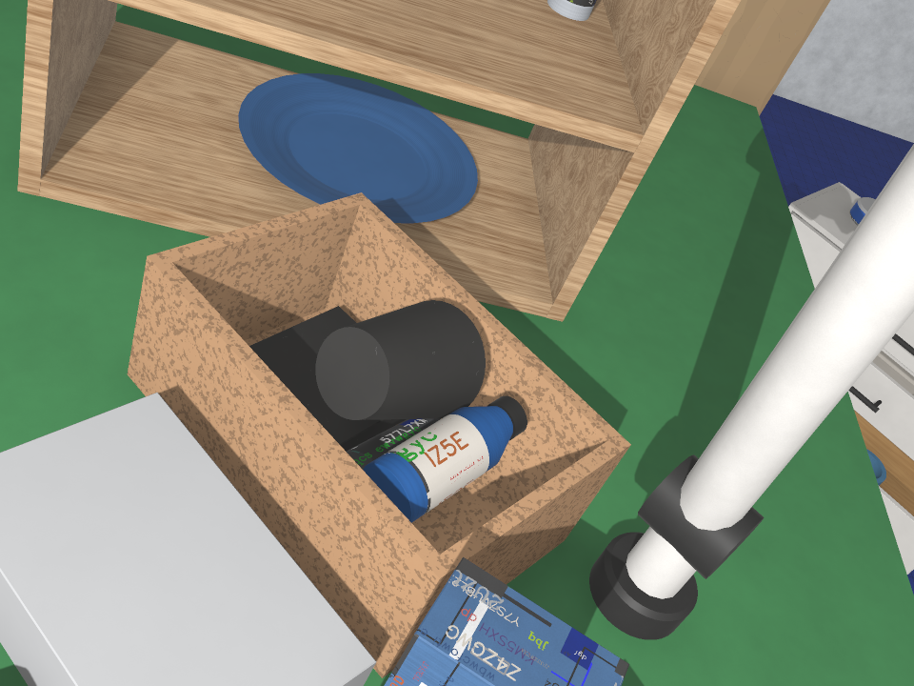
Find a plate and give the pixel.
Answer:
[358,146]

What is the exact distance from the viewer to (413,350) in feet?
2.17

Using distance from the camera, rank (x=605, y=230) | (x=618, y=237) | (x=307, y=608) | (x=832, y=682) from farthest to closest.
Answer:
(x=618, y=237), (x=605, y=230), (x=832, y=682), (x=307, y=608)

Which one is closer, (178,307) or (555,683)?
(555,683)

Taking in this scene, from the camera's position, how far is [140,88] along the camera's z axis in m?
1.00

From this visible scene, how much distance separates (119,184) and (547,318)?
41.5 centimetres

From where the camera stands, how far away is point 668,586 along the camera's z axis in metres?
0.72

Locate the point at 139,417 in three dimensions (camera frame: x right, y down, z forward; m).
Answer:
(-0.205, 0.048, 0.649)

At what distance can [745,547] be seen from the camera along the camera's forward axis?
852 millimetres

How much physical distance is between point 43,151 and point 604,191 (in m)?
0.48

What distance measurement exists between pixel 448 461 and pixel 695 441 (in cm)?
34.9

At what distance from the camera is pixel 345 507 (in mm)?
620

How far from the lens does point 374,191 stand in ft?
3.28

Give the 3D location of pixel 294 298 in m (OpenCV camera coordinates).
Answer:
(-0.135, -0.037, 0.836)

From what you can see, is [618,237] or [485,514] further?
[618,237]

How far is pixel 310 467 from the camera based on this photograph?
632 mm

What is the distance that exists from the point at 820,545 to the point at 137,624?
0.60 meters

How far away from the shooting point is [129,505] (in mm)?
601
